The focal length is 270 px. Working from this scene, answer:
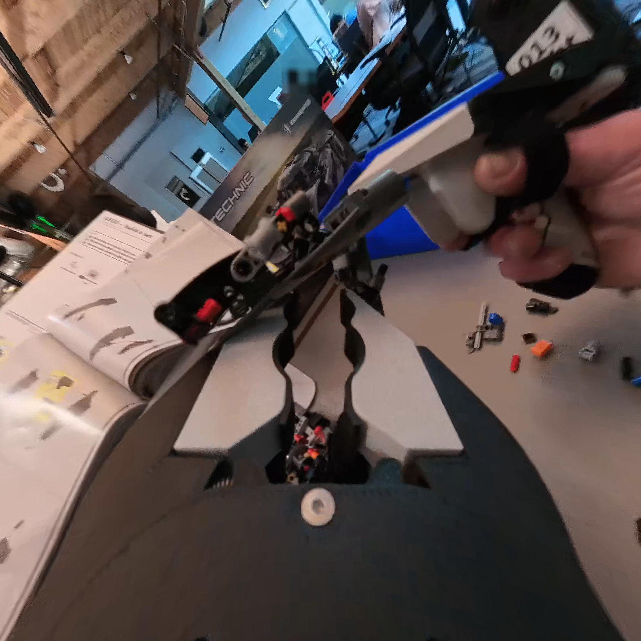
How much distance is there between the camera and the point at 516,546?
47mm

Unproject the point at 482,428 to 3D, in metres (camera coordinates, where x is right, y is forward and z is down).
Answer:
(0.040, 0.067, 0.027)

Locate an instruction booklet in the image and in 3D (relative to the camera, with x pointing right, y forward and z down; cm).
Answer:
(114, 311), at (-25.2, 32.9, -1.0)

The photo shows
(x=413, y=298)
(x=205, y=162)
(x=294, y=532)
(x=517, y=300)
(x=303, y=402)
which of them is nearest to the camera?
(x=294, y=532)

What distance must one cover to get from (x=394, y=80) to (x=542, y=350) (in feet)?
7.91

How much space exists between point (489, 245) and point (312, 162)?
455 millimetres

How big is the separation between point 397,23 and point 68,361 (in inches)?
115.68

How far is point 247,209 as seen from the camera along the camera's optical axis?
0.48 m

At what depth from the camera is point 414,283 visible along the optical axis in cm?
39.0

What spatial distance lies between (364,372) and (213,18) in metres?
7.71

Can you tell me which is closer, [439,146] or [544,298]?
[439,146]

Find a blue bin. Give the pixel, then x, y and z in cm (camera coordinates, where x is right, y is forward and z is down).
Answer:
(392, 229), at (10.5, 39.4, -13.4)

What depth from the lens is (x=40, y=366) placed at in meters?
0.32

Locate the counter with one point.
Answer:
(520, 433)

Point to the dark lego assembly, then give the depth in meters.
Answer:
[263,263], 0.093 meters

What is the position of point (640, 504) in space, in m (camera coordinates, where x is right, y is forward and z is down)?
(0.187, 0.157, 0.108)

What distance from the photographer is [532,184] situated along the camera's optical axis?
13.2cm

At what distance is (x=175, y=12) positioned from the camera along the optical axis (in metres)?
4.74

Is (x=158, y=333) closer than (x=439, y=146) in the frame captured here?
No

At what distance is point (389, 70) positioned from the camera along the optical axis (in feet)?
5.97

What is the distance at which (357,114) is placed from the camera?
7.299ft
